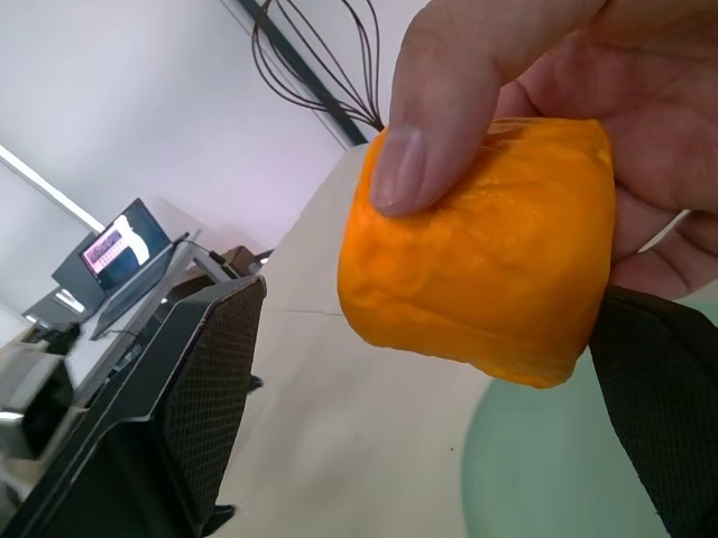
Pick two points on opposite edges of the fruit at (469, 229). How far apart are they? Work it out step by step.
True size ≈ 5.2 cm
Endpoints: (354, 201), (610, 265)
Apparent size = √((610 - 354)² + (265 - 201)²) = 264 px
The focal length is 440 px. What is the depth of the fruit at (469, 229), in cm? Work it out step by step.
Depth = focal length · true size / apparent size = 440 · 5.2 / 264 = 8.7 cm
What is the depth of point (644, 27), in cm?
9.0
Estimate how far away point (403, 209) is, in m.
0.083
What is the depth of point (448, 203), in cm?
8.7
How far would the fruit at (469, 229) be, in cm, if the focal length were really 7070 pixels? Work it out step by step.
Depth = focal length · true size / apparent size = 7070 · 5.2 / 264 = 139.3 cm
